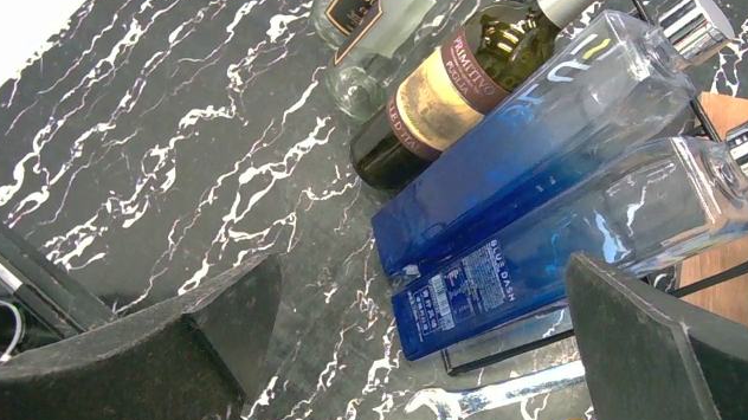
The range from the camera to the wrench located at (458, 404) is 17.3 inches.
The dark wine bottle located at (496, 51) lies to the gripper's right.
The remaining forward travel before the fingers are even with the dark wine bottle located at (496, 51) is 9.4 inches.
